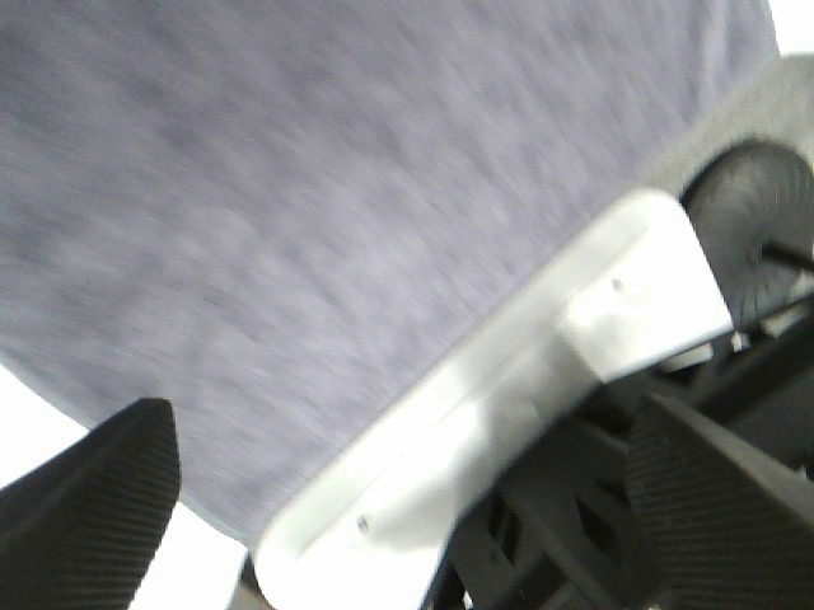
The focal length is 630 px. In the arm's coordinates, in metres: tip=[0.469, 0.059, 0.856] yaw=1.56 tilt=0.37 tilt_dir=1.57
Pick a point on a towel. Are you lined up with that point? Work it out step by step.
Towel: at (319, 191)
Spot straight below the gripper: (277, 250)
Offset right in the picture ~ 0.017 m
Offset up in the picture ~ 0.021 m
Picture right, in the arm's axes = (cos(yaw), sin(yaw)) = (cos(1.56), sin(1.56)) = (0.011, 1.000)
Picture up, in the arm's axes = (-sin(yaw), cos(yaw)) = (-1.000, 0.011)
Move = offset right * picture right + offset up * picture up = 0.017 * (0.011, 1.000) + 0.021 * (-1.000, 0.011) = (-0.021, 0.017) m
Target = tip + move = (0.469, 0.059) + (-0.021, 0.017) = (0.448, 0.076) m
Length of the move = sqrt((-0.021)**2 + 0.017**2) = 0.027 m
Lined up (within 0.02 m)? 0.027 >= 0.02, so no
